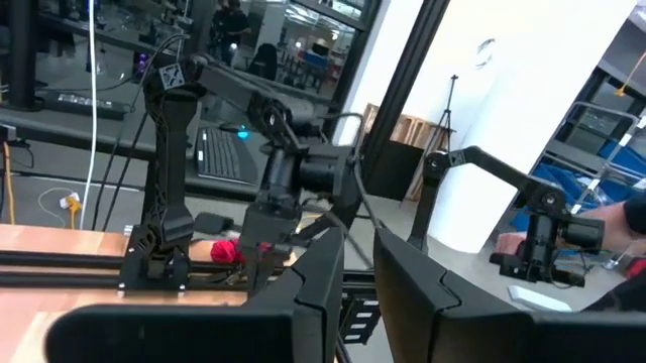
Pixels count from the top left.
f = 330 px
From where the camera stands, is the point at (373, 100) or the point at (34, 184) closer? Reply in plain English. Comparing how far the point at (373, 100) and the point at (34, 184) are from the camera, the nearer is the point at (34, 184).
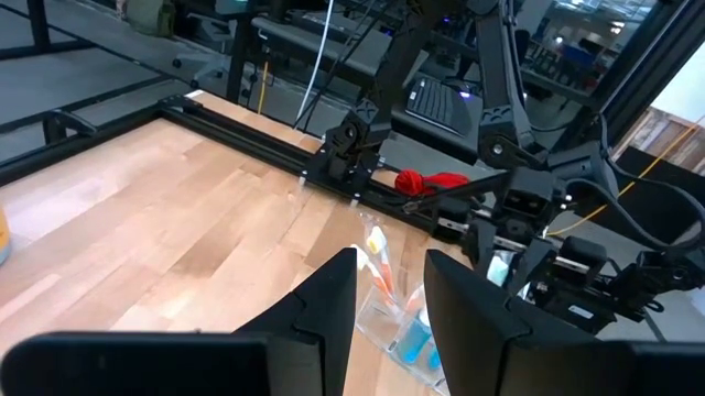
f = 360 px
From where the camera stands, is the point at (170, 28) or the point at (600, 153) closer? Reply in plain English. Comparing how far the point at (170, 28) and the point at (600, 153) are from the camera, the nearer is the point at (600, 153).
